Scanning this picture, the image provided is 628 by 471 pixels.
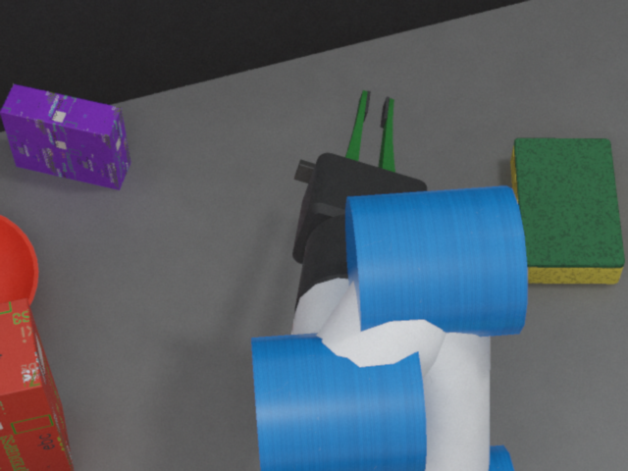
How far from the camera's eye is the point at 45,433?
0.936m

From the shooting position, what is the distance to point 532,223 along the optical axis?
109.4 centimetres

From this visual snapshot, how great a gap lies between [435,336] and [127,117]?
499mm

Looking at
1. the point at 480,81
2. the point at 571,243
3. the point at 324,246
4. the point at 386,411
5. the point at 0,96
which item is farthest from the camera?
the point at 0,96

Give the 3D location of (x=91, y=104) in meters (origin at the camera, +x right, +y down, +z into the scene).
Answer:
(-0.165, -0.097, 1.099)

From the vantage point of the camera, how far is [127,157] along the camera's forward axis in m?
1.143

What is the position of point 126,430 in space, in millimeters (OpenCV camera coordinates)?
(-131, 136, 1037)

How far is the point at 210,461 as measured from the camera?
102.4cm

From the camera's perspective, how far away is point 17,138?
1.121 metres

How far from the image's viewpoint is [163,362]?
3.494ft

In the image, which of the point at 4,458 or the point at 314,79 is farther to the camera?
the point at 314,79

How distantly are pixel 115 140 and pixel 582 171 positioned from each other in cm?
35.1

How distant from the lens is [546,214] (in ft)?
3.602

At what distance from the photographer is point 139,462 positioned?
1024mm

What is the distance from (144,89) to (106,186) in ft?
0.986

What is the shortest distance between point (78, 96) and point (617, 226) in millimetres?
559

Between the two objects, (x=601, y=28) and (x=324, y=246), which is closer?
(x=324, y=246)

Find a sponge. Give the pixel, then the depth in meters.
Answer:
(568,210), 1.100 meters
